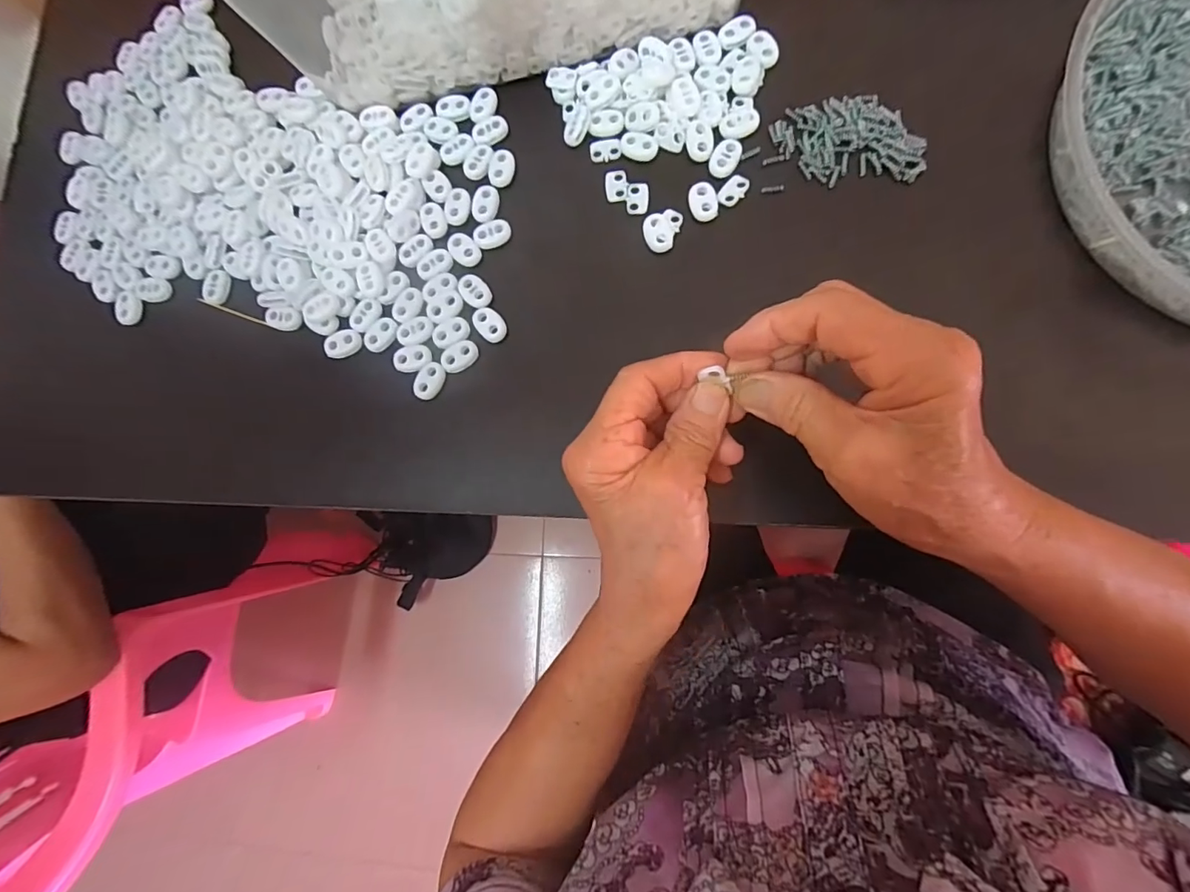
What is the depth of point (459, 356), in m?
0.288
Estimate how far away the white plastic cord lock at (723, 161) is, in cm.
28.6
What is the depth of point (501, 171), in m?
0.303
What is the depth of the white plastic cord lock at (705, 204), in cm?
28.7
